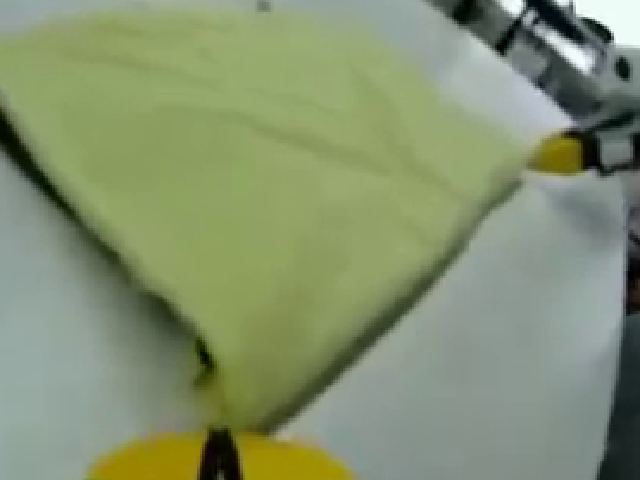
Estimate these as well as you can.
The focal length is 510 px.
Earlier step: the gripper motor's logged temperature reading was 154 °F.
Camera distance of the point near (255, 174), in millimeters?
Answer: It's 205 mm away.
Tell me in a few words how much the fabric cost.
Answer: Can't tell from the photo.
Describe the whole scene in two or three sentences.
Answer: A yellow-green piece of fabric lies on a white surface, with a few creases across it. A yellow-tipped gripper is at its near corner, and another yellow-tipped gripper is at the corner on the right. Some blurry equipment is visible in the upper right background.
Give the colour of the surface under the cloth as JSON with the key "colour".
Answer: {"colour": "white"}
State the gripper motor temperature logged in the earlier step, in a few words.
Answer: 154 °F
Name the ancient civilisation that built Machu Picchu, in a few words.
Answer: The Inca
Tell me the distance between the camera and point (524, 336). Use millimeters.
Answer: Around 252 mm.
